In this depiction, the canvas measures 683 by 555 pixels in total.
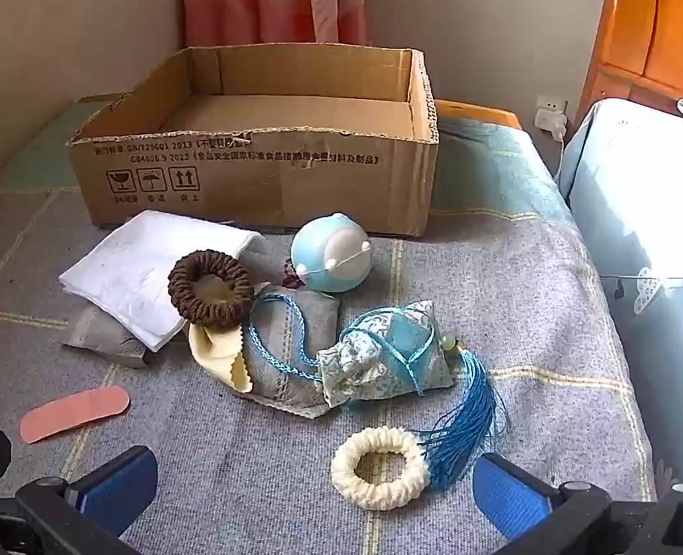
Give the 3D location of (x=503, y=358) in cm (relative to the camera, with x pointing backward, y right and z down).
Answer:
(-26.9, 9.3, 4.4)

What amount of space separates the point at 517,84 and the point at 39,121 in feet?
3.888

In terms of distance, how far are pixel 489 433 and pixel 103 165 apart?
0.295 meters

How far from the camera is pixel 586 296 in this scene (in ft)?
1.008

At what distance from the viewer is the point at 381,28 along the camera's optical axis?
1.185 metres

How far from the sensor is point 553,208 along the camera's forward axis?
1.278ft

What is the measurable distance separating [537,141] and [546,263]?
116.1 centimetres

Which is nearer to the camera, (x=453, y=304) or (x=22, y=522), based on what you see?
(x=22, y=522)

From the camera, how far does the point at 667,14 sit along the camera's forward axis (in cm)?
86.2

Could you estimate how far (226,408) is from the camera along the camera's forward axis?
238 mm

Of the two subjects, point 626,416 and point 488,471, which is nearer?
point 488,471

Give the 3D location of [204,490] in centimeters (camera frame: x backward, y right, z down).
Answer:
(-20.3, -6.2, 9.6)

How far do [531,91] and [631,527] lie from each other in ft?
4.584

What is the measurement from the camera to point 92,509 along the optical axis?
86 millimetres

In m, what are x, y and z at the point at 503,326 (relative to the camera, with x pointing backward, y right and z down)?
(-0.287, 0.099, 0.028)

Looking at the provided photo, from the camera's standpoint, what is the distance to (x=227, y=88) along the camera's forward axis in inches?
20.09

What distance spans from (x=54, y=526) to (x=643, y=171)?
985 millimetres

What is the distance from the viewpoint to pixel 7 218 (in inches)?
14.34

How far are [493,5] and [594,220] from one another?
62.0 cm

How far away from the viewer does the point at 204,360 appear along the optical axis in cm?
23.5

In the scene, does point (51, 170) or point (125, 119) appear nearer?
point (125, 119)

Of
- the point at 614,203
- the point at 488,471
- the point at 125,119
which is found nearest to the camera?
the point at 488,471

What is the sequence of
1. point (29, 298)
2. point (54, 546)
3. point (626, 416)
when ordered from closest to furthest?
point (54, 546), point (626, 416), point (29, 298)
